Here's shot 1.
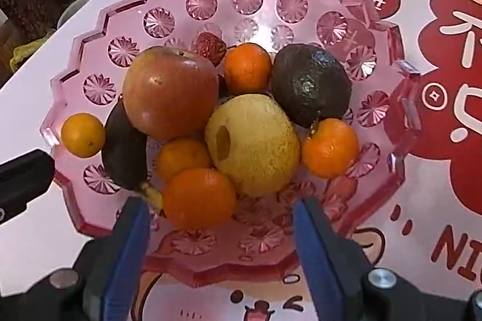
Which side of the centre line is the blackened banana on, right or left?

Left.

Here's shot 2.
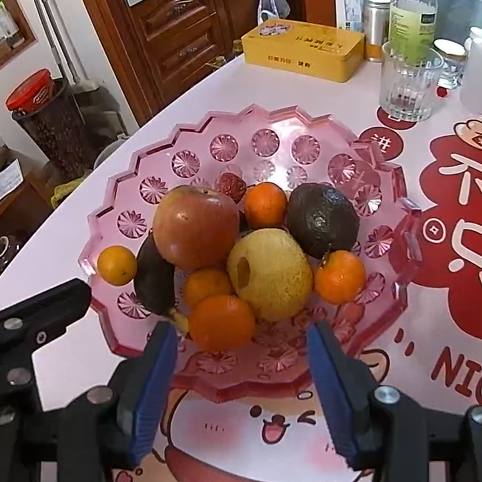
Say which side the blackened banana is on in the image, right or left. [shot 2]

Left.

